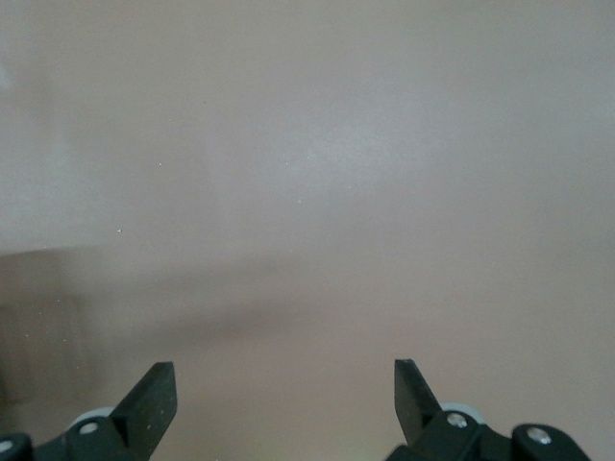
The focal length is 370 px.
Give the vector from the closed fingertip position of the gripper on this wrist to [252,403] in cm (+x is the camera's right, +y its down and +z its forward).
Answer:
(-9.5, 25.6, 51.5)

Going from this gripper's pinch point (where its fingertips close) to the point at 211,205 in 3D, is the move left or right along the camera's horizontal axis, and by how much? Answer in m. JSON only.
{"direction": "left", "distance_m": 0.159}

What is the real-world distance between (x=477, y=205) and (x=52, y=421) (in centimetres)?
85.8

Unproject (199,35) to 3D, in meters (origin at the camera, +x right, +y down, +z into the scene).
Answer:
(-0.185, -0.330, 0.618)

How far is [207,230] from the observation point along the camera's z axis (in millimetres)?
647

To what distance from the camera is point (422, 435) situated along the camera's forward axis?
108 mm

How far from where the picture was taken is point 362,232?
25.97 inches

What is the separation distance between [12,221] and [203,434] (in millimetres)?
503

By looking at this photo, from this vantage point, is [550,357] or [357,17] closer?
[357,17]

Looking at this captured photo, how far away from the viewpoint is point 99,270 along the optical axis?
2.117 ft

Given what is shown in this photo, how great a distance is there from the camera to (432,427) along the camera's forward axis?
10.5cm

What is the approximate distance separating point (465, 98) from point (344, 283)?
0.389 meters

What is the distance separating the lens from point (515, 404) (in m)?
0.701

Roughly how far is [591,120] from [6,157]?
1.019m

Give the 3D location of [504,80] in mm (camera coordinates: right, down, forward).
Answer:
(342, -266, 646)

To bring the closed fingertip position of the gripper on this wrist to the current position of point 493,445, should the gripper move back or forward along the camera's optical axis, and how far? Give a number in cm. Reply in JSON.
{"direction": "back", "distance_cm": 6.4}

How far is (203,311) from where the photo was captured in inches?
25.97

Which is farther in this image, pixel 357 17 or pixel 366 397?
pixel 366 397

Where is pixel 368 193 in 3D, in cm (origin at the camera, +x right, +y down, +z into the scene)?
(10.3, -6.8, 65.4)

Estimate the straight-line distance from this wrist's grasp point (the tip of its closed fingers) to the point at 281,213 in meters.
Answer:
0.497

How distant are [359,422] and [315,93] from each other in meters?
0.601

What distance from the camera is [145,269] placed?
0.649 m

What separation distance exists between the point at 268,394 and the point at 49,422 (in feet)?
1.302

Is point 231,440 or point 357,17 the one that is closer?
point 357,17

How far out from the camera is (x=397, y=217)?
0.660 metres
